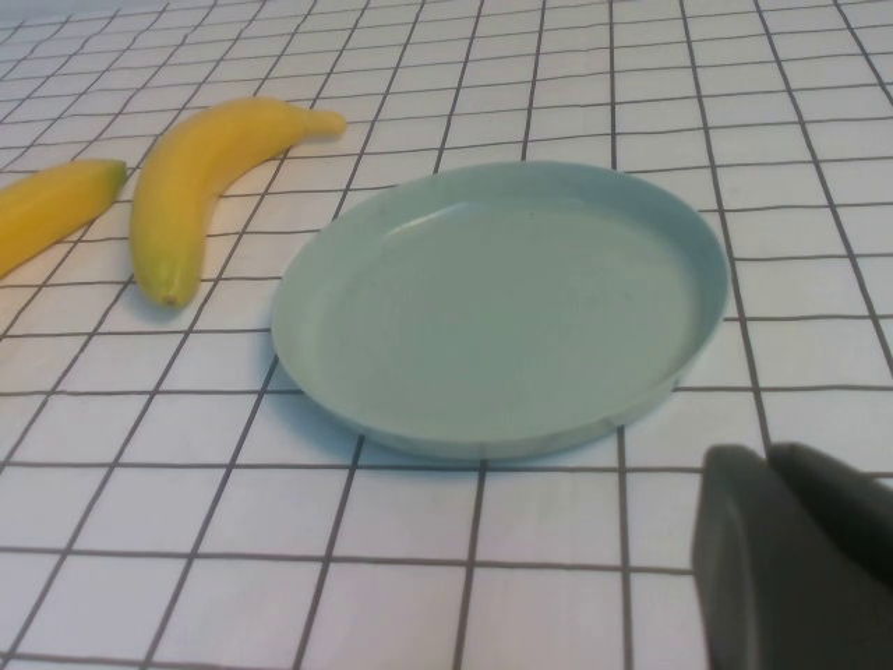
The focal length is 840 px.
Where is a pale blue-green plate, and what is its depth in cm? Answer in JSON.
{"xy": [504, 310], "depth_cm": 36.7}
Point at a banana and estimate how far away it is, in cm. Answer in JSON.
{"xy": [209, 150], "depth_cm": 45.1}
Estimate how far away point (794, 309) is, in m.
0.347
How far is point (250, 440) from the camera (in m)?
0.332
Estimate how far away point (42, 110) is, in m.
0.630
